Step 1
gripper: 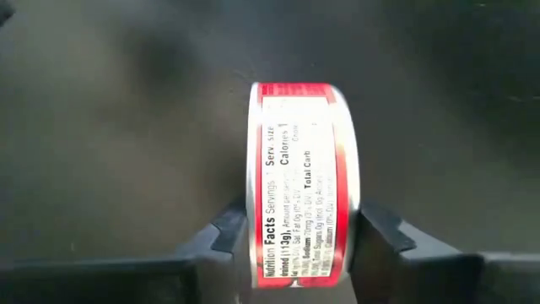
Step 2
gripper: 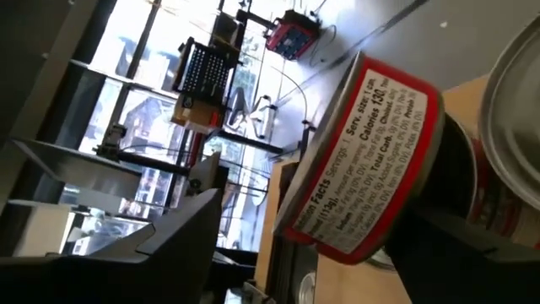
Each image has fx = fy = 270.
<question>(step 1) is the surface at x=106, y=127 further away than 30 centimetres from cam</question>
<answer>no</answer>
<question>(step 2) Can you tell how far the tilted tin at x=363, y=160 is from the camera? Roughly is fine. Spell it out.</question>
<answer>eight centimetres</answer>
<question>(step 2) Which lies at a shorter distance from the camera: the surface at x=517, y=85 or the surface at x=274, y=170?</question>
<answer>the surface at x=517, y=85</answer>
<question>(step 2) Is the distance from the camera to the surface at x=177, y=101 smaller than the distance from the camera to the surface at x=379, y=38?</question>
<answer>no</answer>
